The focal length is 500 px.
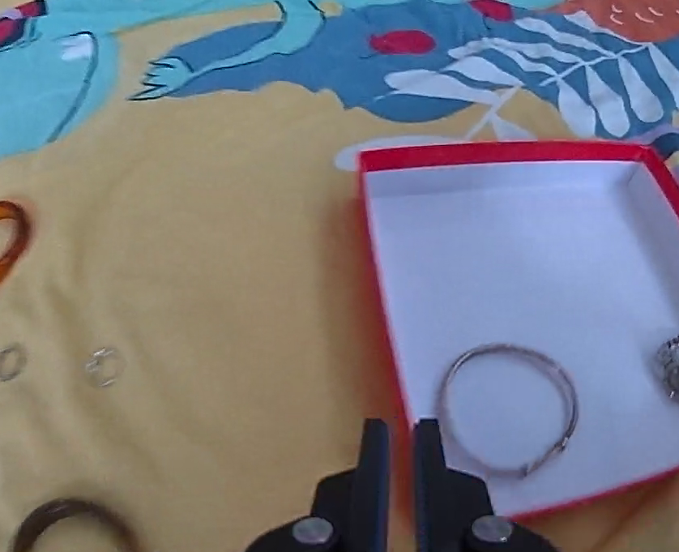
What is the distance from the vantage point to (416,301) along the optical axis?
0.864 feet

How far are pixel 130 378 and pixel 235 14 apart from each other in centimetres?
40.3

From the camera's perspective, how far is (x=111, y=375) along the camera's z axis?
240 millimetres

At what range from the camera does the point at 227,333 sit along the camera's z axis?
0.25 m

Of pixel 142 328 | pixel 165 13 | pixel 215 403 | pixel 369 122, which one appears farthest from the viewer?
pixel 165 13

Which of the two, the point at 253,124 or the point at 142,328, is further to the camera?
the point at 253,124

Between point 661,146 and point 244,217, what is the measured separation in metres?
0.32

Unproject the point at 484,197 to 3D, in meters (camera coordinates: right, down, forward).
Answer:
(0.091, -0.051, 0.304)

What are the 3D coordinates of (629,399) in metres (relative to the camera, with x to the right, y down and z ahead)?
(0.151, 0.064, 0.223)

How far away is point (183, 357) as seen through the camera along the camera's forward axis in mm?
245

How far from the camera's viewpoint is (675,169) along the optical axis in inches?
11.96

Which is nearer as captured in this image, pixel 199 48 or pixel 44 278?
pixel 44 278

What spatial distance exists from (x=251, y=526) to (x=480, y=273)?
18.0cm

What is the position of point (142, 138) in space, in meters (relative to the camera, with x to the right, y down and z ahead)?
(-0.152, -0.105, 0.349)

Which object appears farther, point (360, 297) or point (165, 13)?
point (165, 13)

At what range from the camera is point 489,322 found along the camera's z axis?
0.834 feet

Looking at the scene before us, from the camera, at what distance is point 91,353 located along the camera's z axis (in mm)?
248

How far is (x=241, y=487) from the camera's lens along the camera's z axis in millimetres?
206

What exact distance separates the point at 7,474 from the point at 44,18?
598 millimetres

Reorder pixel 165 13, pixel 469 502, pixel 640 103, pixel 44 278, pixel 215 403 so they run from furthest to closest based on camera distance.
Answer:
pixel 165 13 > pixel 640 103 > pixel 44 278 > pixel 215 403 > pixel 469 502

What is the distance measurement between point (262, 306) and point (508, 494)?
155 millimetres

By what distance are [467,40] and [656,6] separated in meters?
0.26

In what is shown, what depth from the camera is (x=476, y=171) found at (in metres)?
0.29
